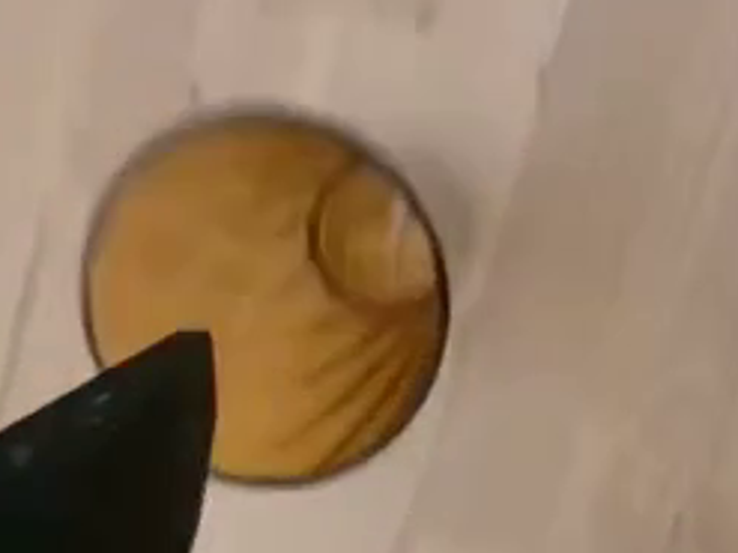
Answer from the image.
Operator: I'd like the distance from the camera to the spot at pixel [103, 138]. Use centimeters. Use a full sentence.
Robot: Looking through the camera, the spot at pixel [103, 138] is about 40.3 centimetres away.
Operator: Between the spot at pixel [679, 357] and the spot at pixel [28, 324], what's closest to the camera? Use a full sentence.
Robot: Of the spot at pixel [679, 357] and the spot at pixel [28, 324], the camera is closer to the spot at pixel [679, 357].
Operator: Give an estimate of the distance between the spot at pixel [141, 431] and the spot at pixel [658, 198]. Use centimeters. Use a full sentence.
Robot: The distance from the spot at pixel [141, 431] to the spot at pixel [658, 198] is 30.4 centimetres.
Operator: Which is farther from the spot the photo was taken from, the spot at pixel [640, 195] or the spot at pixel [7, 291]? Use a full sentence.
Robot: When the spot at pixel [640, 195] and the spot at pixel [7, 291] are compared by camera distance, the farther is the spot at pixel [7, 291].
Operator: Find the real distance, not the image one, between the spot at pixel [640, 195] and the spot at pixel [679, 357]. Use centimeters. Use a full sentence.
Robot: The spot at pixel [640, 195] and the spot at pixel [679, 357] sit about 6.3 centimetres from each other.
Operator: Please report the distance between the lens and the spot at pixel [141, 431]. Use centimeters. Use a full sentence.
Robot: The depth of the spot at pixel [141, 431] is 8.1 centimetres.
Operator: Range to the spot at pixel [658, 198]? Use centimeters. Use a full sentence.
Robot: The camera is separated from the spot at pixel [658, 198] by 35.4 centimetres.
